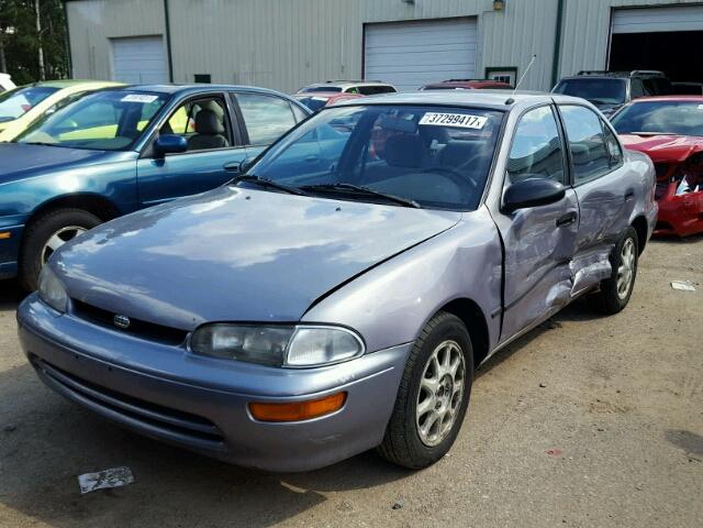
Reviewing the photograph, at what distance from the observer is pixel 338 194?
140 inches

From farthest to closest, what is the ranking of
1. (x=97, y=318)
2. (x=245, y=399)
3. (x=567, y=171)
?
(x=567, y=171), (x=97, y=318), (x=245, y=399)

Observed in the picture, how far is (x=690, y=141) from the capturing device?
25.2 feet

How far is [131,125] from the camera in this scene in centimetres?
571

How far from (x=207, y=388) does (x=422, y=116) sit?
6.88 ft

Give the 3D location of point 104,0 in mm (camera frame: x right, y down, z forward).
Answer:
(-9660, -10305, 26859)

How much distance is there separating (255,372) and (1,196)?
3.23 metres

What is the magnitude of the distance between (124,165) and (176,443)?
3368 millimetres

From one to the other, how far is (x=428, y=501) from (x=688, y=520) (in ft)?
3.33

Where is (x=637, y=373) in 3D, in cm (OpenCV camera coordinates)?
(172, 66, 412)

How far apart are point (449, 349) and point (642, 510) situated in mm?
989

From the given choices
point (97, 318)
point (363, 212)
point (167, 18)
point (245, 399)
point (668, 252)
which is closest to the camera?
point (245, 399)

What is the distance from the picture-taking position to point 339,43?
2125cm

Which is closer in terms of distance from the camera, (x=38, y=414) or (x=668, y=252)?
(x=38, y=414)

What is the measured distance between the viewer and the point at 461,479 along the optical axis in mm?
2936

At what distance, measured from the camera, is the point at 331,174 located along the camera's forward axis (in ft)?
12.4

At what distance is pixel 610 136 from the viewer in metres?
5.04

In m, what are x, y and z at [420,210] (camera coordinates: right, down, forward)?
(0.33, -0.26, 3.30)

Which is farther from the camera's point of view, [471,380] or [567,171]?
[567,171]

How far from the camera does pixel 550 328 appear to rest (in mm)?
4887

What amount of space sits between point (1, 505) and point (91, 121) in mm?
4010

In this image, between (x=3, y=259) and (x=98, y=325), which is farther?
(x=3, y=259)

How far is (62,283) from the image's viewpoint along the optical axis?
9.64 ft
